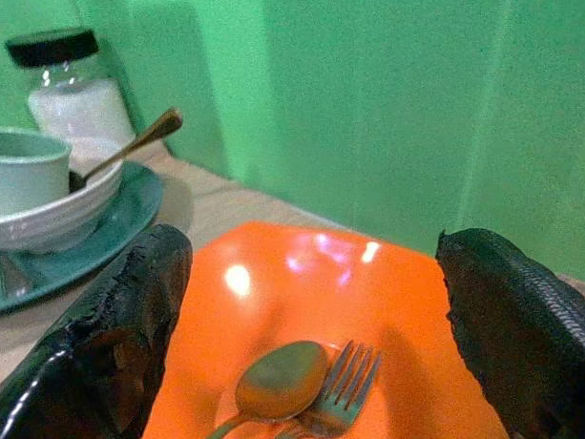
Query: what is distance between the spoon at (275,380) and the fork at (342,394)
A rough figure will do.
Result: 3 centimeters
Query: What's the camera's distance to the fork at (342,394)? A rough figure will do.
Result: 19 centimeters
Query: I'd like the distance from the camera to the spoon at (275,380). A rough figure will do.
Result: 19 centimeters
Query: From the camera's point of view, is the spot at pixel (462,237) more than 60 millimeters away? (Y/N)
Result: Y
